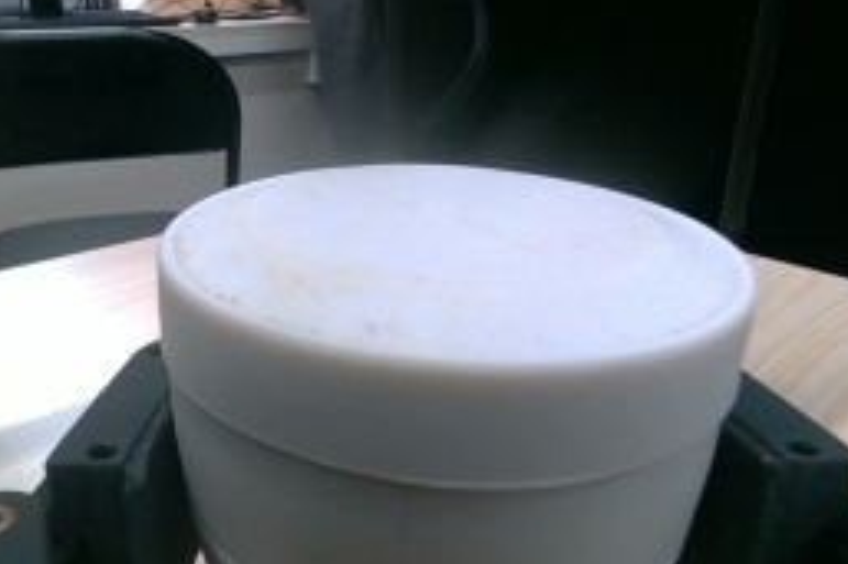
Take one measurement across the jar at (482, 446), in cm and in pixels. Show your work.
Actual size ≈ 5.3 cm
Edges: (179, 446), (714, 446)
Size in the image = 714 - 179 = 535 px
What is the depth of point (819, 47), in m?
0.96
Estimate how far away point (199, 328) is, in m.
0.06
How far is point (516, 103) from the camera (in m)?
1.45
